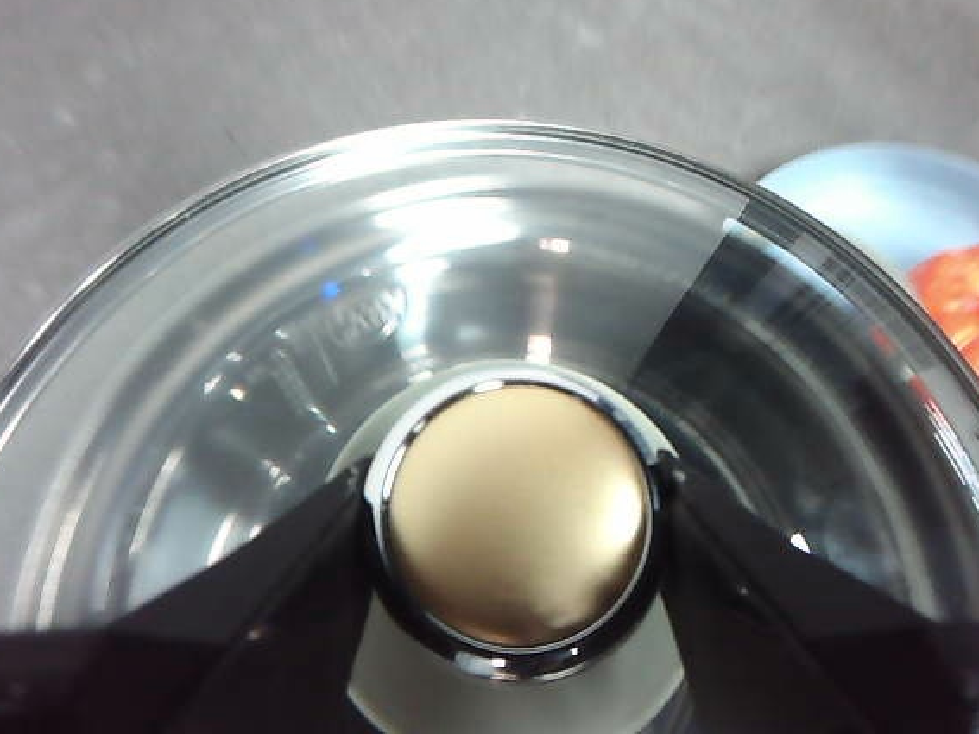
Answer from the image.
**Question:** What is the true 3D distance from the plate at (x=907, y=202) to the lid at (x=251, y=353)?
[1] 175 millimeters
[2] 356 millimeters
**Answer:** 2

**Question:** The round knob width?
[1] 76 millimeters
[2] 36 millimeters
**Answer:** 2

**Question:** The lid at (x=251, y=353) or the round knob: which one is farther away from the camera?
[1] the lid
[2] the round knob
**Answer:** 1

